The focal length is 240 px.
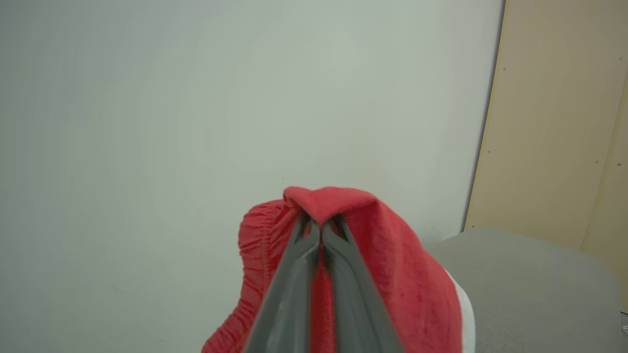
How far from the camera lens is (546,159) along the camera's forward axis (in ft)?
3.55

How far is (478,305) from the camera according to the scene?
550mm

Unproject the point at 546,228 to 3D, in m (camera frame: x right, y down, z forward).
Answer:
(1.124, 0.204, 1.112)

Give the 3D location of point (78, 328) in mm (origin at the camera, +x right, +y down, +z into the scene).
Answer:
(-508, 306, 484)

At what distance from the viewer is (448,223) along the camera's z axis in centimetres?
144.3

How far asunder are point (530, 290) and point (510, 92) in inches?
40.23

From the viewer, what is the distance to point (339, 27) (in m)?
0.73

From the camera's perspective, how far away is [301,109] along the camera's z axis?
71.6cm

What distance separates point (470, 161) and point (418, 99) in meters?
0.69

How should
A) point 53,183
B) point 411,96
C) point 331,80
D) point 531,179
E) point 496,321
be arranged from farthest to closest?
point 531,179
point 411,96
point 331,80
point 496,321
point 53,183

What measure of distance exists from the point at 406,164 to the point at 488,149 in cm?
58.3

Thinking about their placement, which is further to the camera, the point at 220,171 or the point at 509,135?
the point at 509,135

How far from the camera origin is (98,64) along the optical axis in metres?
0.43

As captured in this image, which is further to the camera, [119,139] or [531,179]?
[531,179]

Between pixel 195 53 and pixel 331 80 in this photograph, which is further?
pixel 331 80

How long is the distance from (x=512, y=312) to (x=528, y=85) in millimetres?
1122

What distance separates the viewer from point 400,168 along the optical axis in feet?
3.45

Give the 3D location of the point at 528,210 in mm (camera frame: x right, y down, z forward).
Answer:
(1078, 118, 1167)

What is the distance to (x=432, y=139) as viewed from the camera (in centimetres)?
116.1

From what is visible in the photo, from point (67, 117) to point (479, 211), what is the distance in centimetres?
170.9

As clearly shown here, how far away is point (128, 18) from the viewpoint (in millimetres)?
445

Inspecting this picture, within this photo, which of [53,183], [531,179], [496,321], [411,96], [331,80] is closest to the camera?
[53,183]

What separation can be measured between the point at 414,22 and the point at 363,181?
0.66 meters
